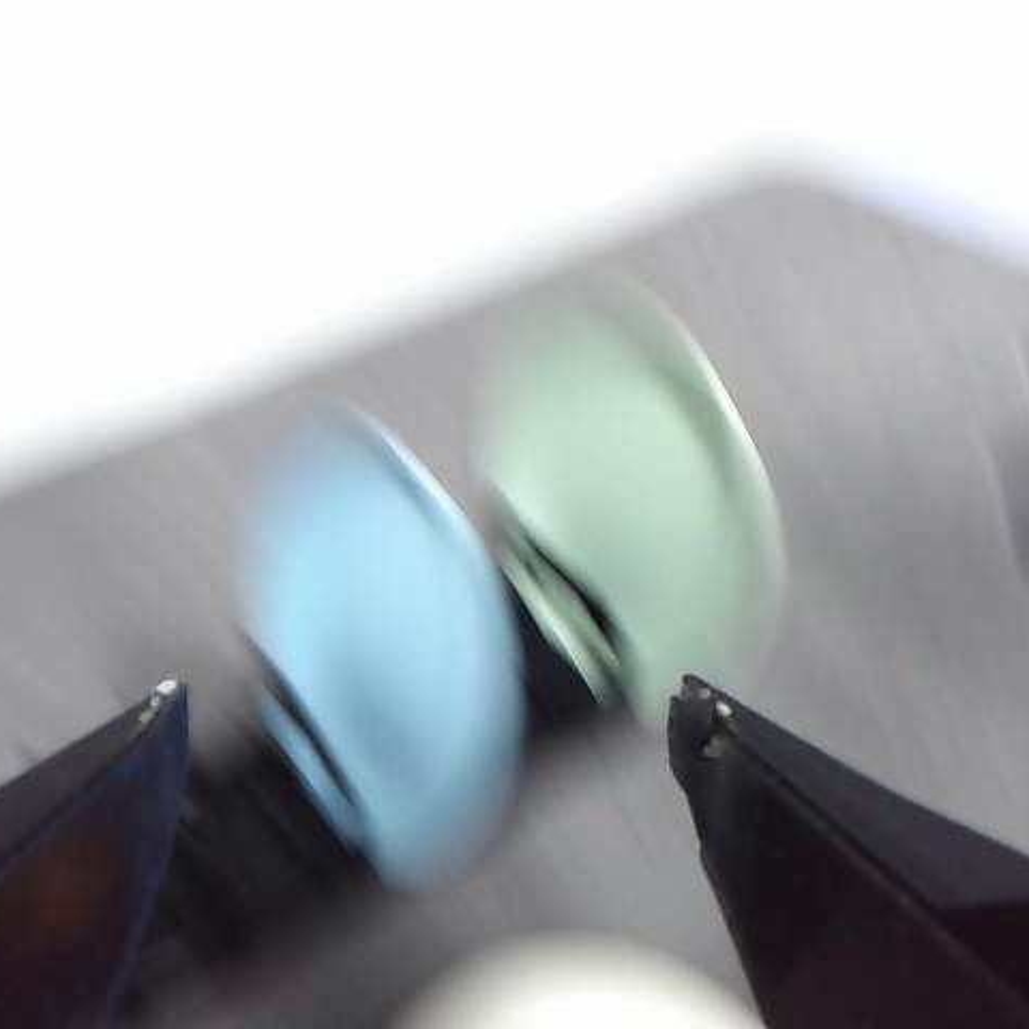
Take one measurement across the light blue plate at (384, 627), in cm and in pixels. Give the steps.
True size ≈ 23.6 cm
Edges: (353, 414), (420, 883)
Size in pixels = sqrt((420 - 353)^2 + (883 - 414)^2) = 474 px
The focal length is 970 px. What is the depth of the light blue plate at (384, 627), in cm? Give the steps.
Depth = focal length * true size / size in pixels = 970 * 23.6 / 474 = 48.3 cm
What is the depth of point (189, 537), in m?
0.680
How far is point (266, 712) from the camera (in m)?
0.539
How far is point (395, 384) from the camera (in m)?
0.771
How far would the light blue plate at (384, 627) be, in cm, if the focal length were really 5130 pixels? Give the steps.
Depth = focal length * true size / size in pixels = 5130 * 23.6 / 474 = 255.4 cm
